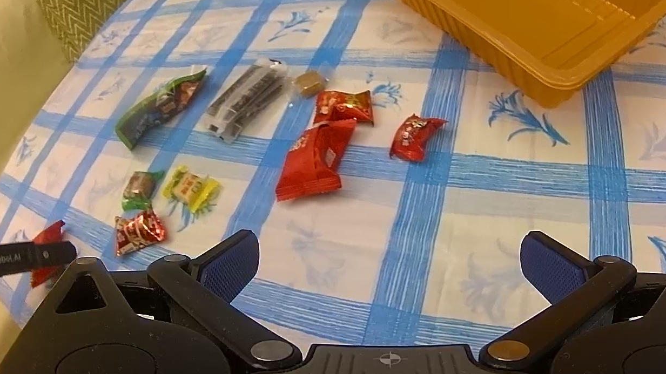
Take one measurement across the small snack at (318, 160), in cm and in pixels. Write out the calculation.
Real size ≈ 3.7 cm
Endpoints: (287, 153), (338, 165)
Apparent size = √((338 − 287)² + (165 − 153)²) = 52 px
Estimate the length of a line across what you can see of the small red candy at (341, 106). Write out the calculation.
Real size ≈ 4.5 cm
Endpoints: (316, 106), (372, 107)
Apparent size = √((372 − 316)² + (107 − 106)²) = 56 px
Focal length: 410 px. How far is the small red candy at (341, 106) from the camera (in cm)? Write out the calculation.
Depth = focal length × real size ÷ apparent size = 410 × 4.5 ÷ 56 = 32.9 cm
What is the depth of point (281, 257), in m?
0.25
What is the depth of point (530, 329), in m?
0.06
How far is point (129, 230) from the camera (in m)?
0.26
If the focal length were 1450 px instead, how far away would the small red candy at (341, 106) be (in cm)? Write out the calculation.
Depth = focal length × real size ÷ apparent size = 1450 × 4.5 ÷ 56 = 116.5 cm
